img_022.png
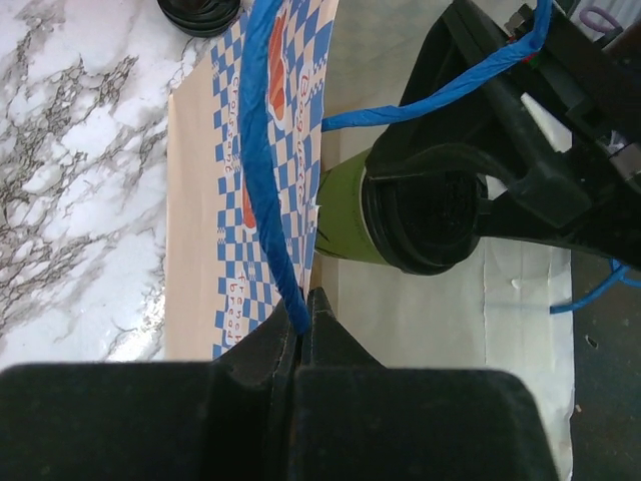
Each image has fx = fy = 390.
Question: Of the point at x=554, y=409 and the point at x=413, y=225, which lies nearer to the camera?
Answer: That's the point at x=413, y=225.

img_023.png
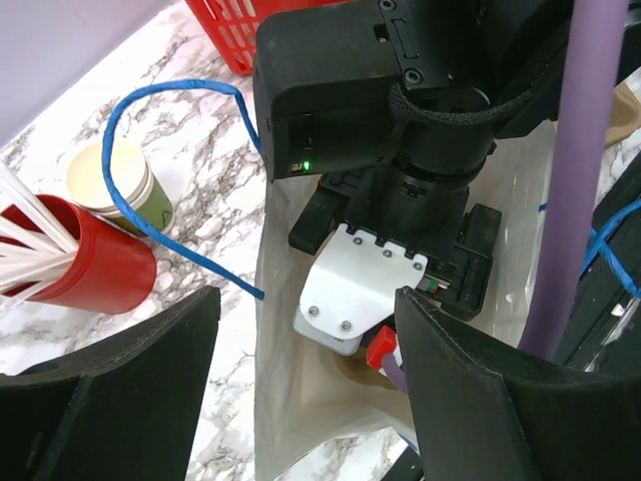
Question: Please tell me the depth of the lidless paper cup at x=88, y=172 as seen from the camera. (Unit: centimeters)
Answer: 42.6 centimetres or so.

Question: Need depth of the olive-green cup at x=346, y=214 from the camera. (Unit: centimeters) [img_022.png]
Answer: It's 23.3 centimetres away.

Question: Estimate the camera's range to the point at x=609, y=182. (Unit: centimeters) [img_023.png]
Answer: The depth is 51.0 centimetres.

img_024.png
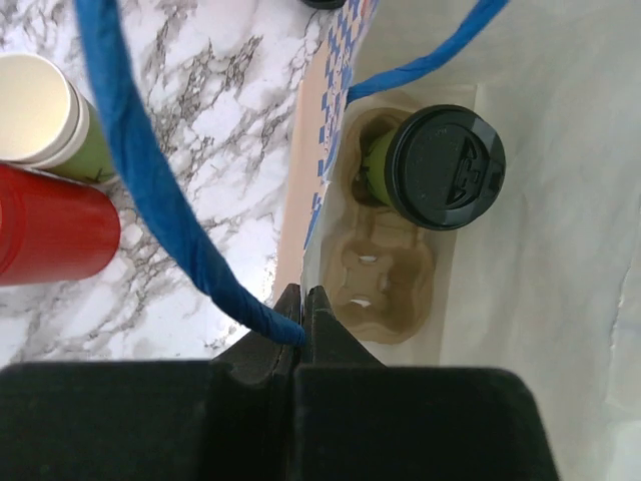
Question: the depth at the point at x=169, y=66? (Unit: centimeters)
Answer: I'd estimate 42.9 centimetres.

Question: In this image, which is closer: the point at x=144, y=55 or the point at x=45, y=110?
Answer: The closer one is the point at x=45, y=110.

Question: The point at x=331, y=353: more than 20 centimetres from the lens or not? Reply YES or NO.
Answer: NO.

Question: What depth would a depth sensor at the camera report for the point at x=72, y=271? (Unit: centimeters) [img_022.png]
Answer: The camera is 40.0 centimetres from the point at x=72, y=271.

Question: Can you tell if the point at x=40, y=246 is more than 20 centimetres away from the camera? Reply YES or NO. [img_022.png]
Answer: YES.

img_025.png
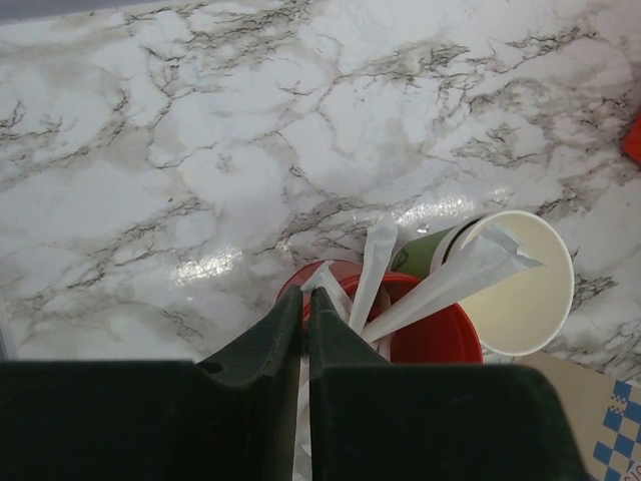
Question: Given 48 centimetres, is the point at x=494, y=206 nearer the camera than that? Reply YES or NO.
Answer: YES.

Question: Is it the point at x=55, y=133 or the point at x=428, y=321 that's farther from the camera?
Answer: That would be the point at x=55, y=133.

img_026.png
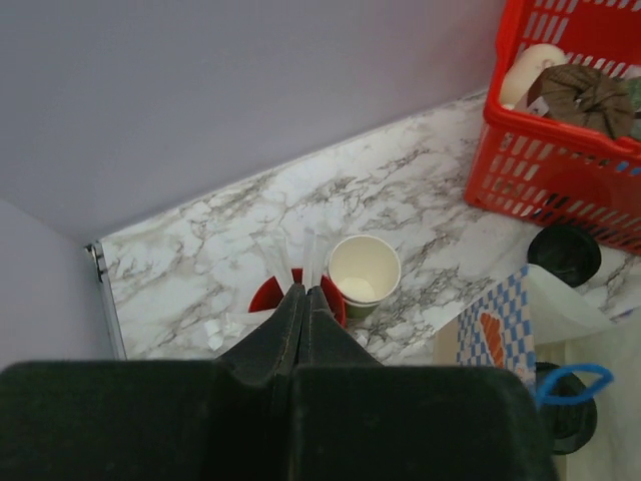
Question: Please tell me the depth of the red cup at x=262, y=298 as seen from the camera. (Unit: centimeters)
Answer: It's 45.2 centimetres away.

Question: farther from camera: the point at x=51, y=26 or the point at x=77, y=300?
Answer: The point at x=77, y=300 is deeper.

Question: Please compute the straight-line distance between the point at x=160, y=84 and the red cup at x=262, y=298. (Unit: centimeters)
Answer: Just about 28.9 centimetres.

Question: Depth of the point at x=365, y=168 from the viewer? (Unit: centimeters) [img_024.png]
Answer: That's 36.1 centimetres.

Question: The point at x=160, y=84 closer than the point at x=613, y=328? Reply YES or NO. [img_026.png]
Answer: NO.

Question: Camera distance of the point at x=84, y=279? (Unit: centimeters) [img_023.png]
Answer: 39.4 centimetres.

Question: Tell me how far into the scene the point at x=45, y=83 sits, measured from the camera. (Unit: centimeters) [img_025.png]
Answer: It's roughly 31.3 centimetres from the lens.

